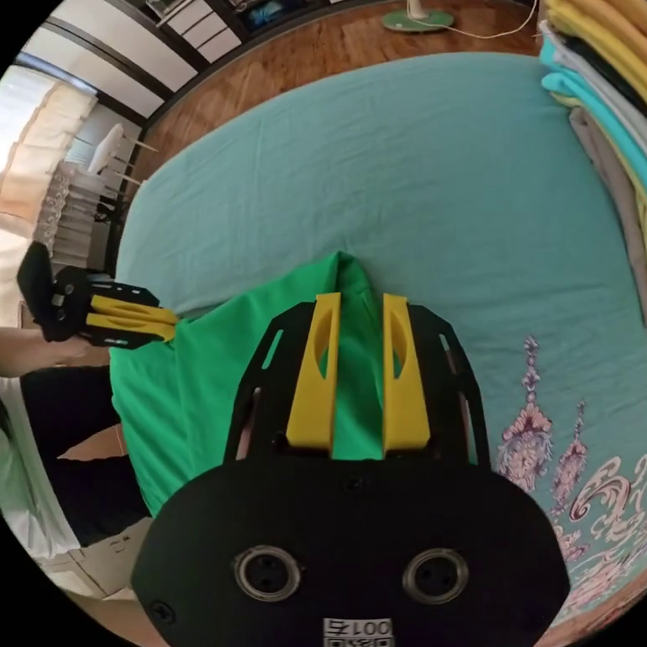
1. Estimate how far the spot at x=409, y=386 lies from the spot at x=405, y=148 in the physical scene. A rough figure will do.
209 millimeters.
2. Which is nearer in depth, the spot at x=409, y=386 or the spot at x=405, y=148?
The spot at x=409, y=386.
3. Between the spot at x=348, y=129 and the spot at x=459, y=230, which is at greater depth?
The spot at x=348, y=129.
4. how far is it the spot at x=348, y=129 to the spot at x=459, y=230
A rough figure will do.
155 millimeters.
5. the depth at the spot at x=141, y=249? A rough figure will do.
329 millimeters.
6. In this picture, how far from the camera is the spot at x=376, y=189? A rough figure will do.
181 millimeters.
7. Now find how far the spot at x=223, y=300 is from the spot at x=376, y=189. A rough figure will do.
189 millimeters.
